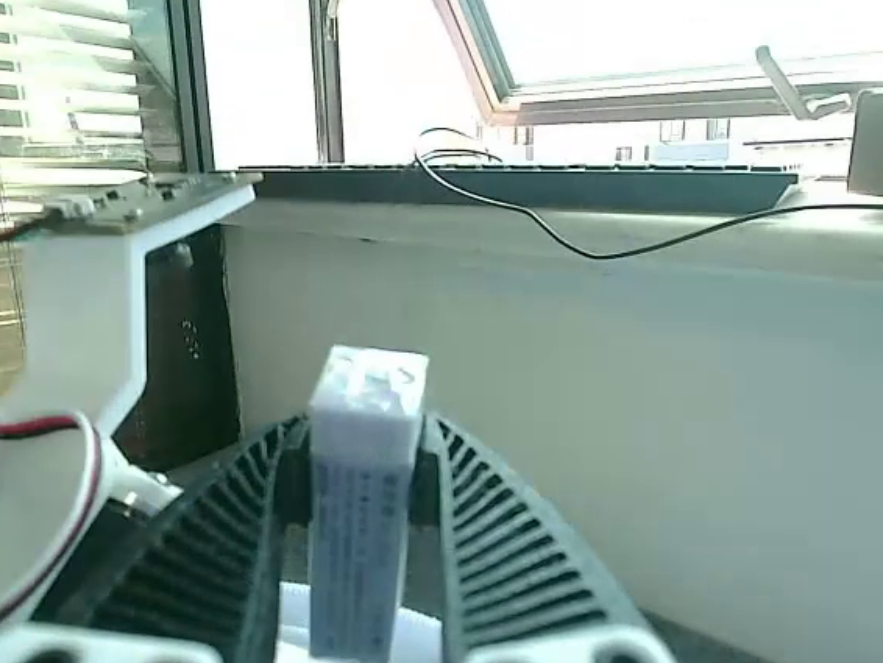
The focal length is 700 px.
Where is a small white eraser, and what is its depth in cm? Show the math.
Pixel: (364, 412)
Edge pixels: (314, 500), (405, 510)
Apparent size = √((405 − 314)² + (510 − 500)²) = 92 px
Actual size ≈ 1.6 cm
Distance from the camera = focal length × actual size ÷ apparent size = 700 × 1.6 ÷ 92 = 12.2 cm
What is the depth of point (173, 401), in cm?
67.7
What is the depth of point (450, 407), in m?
0.534
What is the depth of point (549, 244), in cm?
39.6
